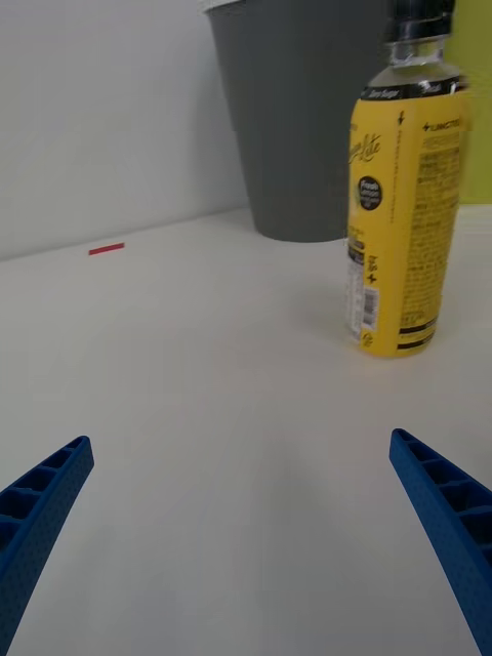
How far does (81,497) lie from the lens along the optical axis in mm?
219

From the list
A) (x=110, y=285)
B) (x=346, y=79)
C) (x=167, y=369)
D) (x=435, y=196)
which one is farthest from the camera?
(x=110, y=285)

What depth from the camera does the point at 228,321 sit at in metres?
0.346

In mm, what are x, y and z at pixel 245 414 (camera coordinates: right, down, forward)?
(1, 53, 254)

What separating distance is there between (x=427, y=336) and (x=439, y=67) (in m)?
0.159

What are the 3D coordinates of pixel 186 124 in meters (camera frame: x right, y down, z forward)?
(-0.075, -0.263, 0.511)

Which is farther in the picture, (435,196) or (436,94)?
(435,196)

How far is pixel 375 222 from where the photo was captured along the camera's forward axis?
9.22 inches

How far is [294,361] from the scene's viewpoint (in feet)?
0.956

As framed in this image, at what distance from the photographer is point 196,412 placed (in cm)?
26.1

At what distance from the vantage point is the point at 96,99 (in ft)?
1.551

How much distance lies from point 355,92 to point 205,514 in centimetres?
36.7

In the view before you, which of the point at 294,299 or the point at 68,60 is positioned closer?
the point at 294,299

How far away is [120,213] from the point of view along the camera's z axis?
54.7 centimetres

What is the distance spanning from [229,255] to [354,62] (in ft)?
0.712

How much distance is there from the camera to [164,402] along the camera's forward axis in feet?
0.896

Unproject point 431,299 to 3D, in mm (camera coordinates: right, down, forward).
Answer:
(120, -19, 258)

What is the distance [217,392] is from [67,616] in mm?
143

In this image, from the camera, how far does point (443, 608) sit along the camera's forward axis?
156mm

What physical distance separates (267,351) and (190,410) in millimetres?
77

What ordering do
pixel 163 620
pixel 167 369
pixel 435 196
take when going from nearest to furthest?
pixel 163 620, pixel 435 196, pixel 167 369

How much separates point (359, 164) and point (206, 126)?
35.6cm

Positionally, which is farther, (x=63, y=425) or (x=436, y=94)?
(x=63, y=425)
